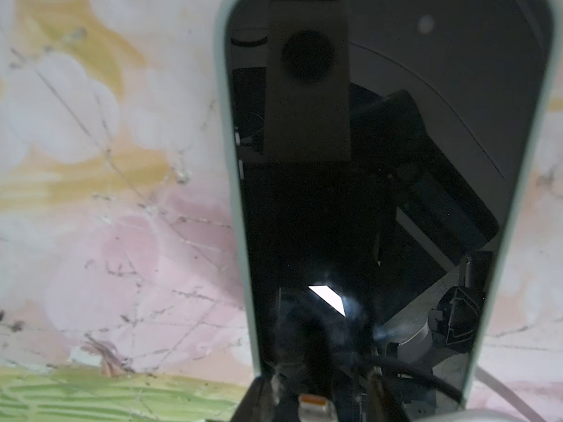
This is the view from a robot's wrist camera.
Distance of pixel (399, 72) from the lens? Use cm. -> It's 6.6 cm away.
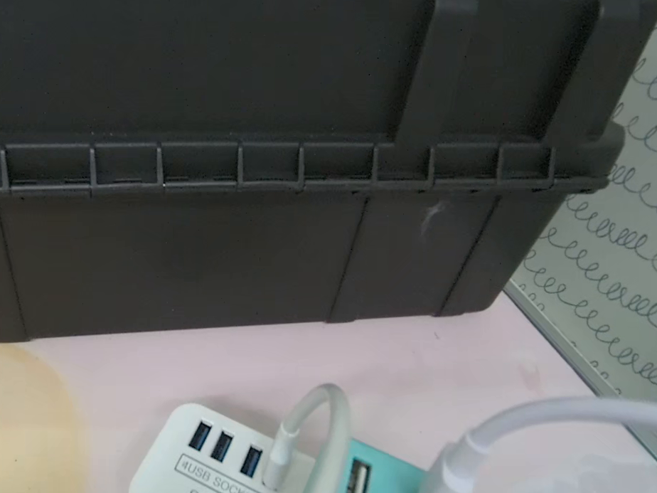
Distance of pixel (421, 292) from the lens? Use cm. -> It's 29.7 cm away.
